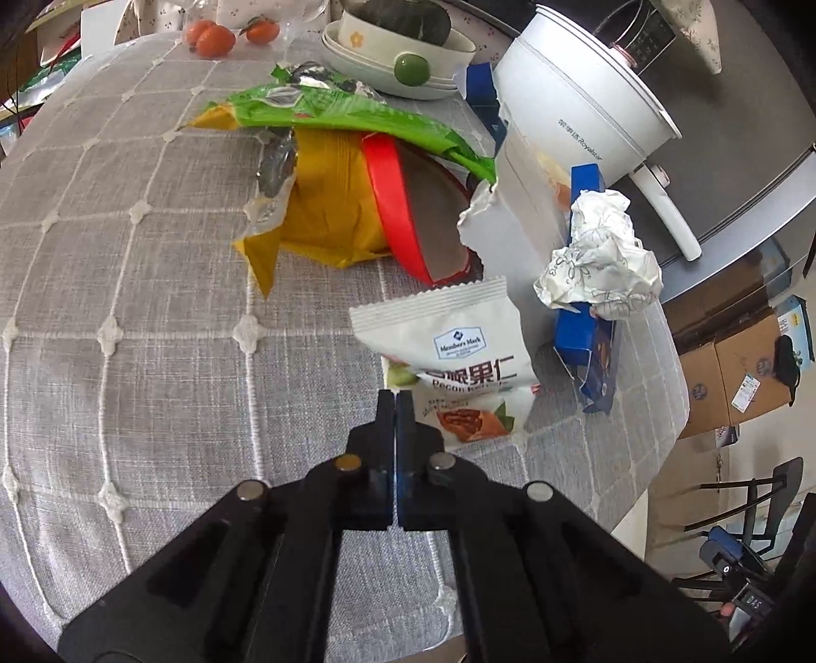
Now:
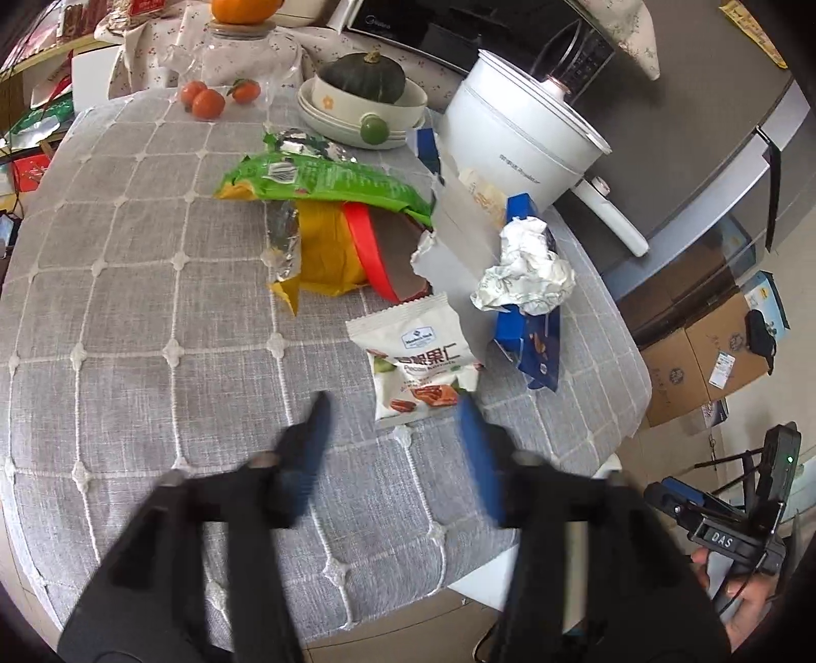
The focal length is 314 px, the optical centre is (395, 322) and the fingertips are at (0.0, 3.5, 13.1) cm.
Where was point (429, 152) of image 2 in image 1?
[483, 92]
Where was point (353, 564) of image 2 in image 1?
[332, 638]
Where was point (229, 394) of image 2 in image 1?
[174, 401]
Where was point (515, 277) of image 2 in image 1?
[599, 266]
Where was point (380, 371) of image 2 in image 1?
[396, 383]
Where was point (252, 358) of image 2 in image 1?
[211, 350]
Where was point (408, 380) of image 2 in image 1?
[434, 399]
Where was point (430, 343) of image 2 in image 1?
[477, 353]
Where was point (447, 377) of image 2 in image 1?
[490, 400]
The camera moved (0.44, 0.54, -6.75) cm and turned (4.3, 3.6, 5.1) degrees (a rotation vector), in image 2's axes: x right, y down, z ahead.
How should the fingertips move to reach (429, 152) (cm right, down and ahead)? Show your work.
In image 1: (483, 92)
Lens distortion: too large to triangulate
Estimated depth ≈ 22.8 cm
Right of the camera ≈ 2.7 cm
Down from the camera ≈ -13.8 cm
Offset = (right, down, depth) − fingertips = (2.7, -13.8, 22.8) − (0.0, 3.5, 13.1) = (2.7, -17.3, 9.7) cm
Between the fingers? no
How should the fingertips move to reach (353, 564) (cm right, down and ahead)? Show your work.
In image 1: (332, 638)
Lens distortion: too large to triangulate
Estimated depth ≈ 13.6 cm
Right of the camera ≈ -2.4 cm
Down from the camera ≈ 13.6 cm
Offset = (right, down, depth) − fingertips = (-2.4, 13.6, 13.6) − (0.0, 3.5, 13.1) = (-2.4, 10.1, 0.5) cm
Between the fingers? no
